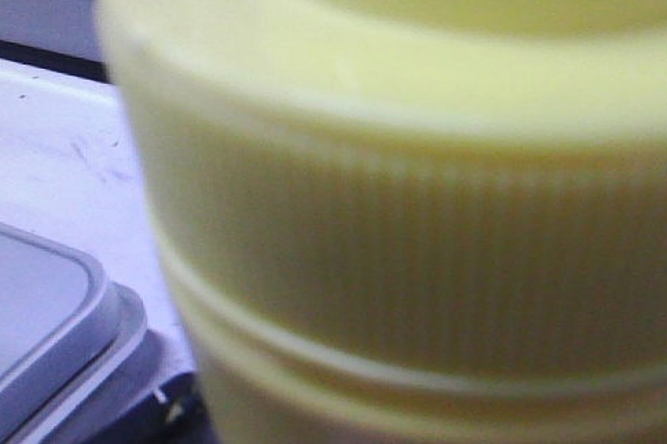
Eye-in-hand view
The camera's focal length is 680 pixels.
In the plane normal to the approach direction, the tool must move to align with the yellow bottle near x=497, y=180 by 5 millimetres right and 48 millimetres up.
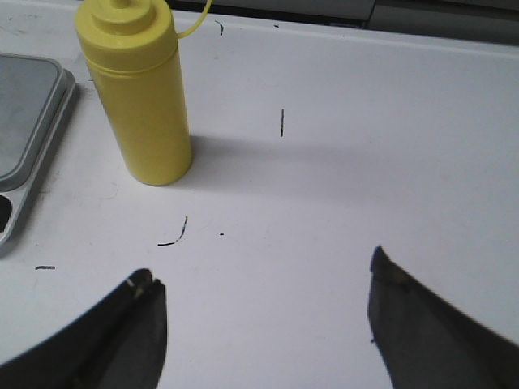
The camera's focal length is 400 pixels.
In the plane normal to the approach direction, the tool must move to align with the scale near x=38, y=88 by 212 millimetres left and 22 millimetres up.
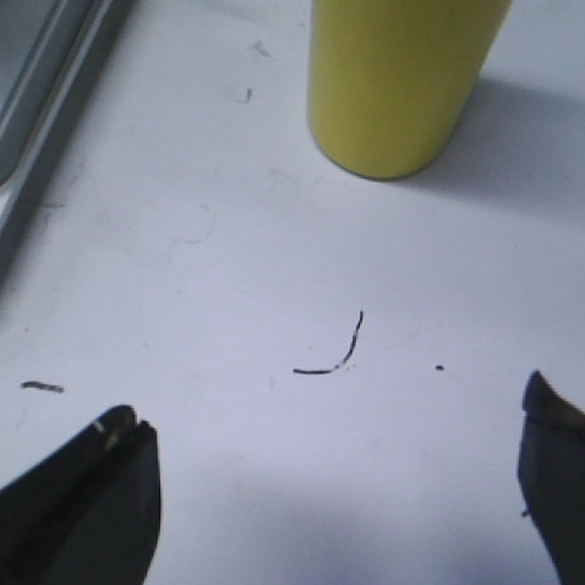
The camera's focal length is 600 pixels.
In the plane normal to the approach direction, the tool must move to align with the yellow bottle near x=395, y=64 by 18 millimetres right and 68 millimetres up.
